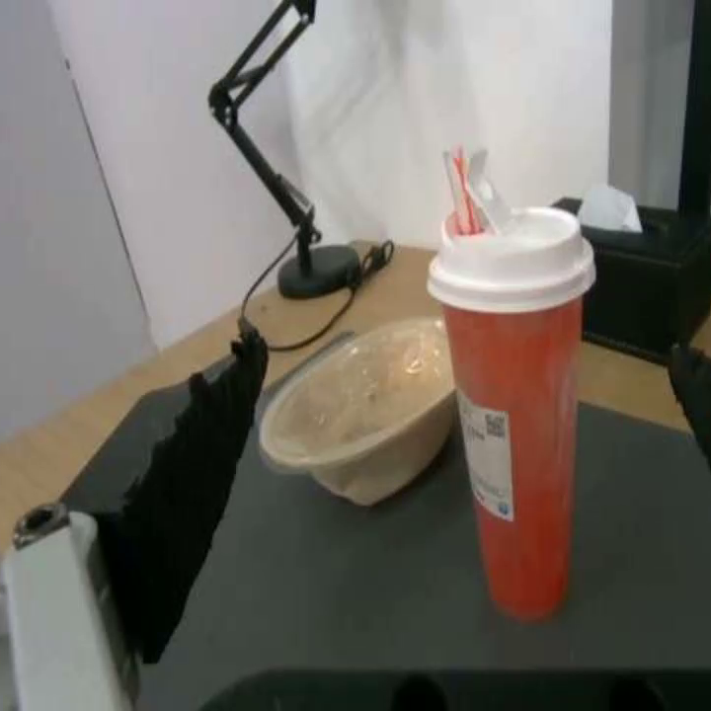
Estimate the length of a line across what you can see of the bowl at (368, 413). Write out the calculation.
Actual span ≈ 13.7 cm
Edges: (328, 349), (411, 482)
Span in the image = √((411 − 328)² + (482 − 349)²) = 157 px
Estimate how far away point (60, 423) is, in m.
0.576
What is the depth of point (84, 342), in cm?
100.0
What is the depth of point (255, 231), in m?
1.114
